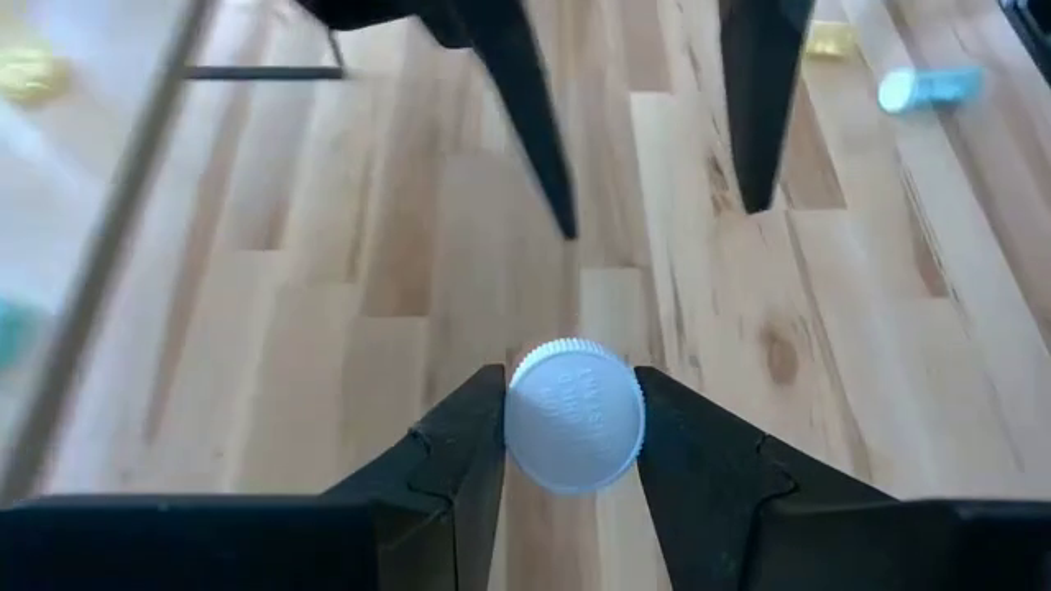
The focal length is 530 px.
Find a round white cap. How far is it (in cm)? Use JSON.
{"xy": [575, 411], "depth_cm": 9.5}
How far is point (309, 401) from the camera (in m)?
0.276
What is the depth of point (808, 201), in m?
0.338
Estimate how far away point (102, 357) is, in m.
0.283
